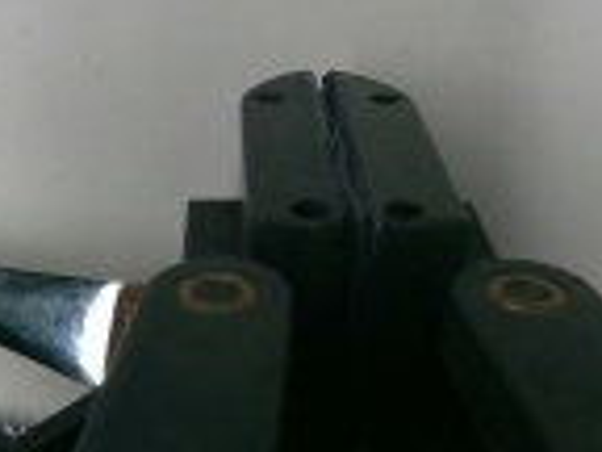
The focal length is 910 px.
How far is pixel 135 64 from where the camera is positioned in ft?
0.383

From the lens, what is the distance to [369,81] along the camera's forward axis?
4.23 inches

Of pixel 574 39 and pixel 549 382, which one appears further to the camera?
pixel 574 39

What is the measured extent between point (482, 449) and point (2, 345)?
73 mm

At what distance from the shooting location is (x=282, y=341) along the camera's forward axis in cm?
7.1

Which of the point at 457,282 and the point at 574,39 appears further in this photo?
the point at 574,39

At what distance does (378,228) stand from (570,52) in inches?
1.55

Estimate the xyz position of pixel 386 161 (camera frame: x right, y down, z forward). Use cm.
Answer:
(0.8, -0.6, 8.5)

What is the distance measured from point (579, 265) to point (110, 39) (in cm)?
6.5

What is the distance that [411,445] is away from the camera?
3.41 inches

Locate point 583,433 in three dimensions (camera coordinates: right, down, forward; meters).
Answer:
(0.019, 0.014, 0.062)

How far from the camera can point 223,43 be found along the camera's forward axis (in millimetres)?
113

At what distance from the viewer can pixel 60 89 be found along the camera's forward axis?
0.393ft

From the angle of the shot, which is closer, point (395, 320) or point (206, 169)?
point (395, 320)

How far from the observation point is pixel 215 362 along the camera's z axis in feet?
0.224

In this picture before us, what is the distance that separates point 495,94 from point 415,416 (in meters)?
0.040

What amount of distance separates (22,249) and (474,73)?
64 mm

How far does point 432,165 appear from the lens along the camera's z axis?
8.5 cm

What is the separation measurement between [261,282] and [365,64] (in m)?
0.041

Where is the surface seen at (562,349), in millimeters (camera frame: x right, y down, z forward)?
(20, 9, 71)

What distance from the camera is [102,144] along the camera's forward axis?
0.389 feet
